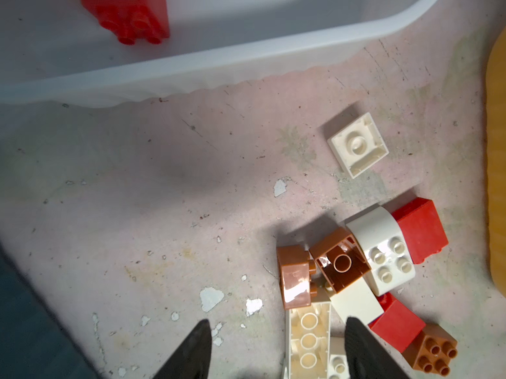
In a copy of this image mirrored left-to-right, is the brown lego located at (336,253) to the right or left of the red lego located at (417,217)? right
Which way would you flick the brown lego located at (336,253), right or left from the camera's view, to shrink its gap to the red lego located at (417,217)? right
